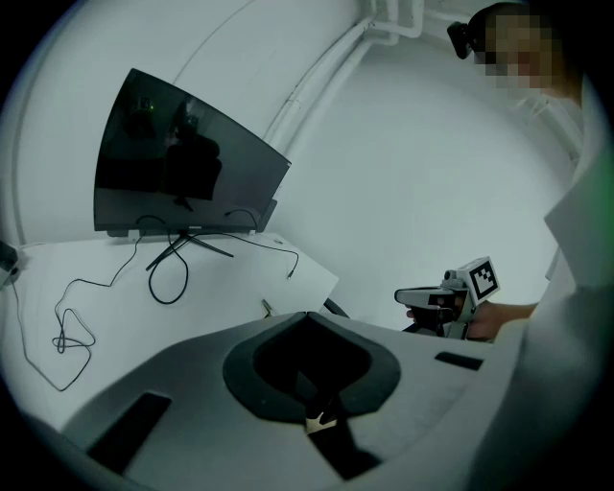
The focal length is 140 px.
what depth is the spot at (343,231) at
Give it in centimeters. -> About 101.3 centimeters
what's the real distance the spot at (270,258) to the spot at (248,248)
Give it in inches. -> About 4.7 inches
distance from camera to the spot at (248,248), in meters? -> About 0.709 meters
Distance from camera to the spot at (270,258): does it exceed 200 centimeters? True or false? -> False
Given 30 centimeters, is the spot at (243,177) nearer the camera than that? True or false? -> False
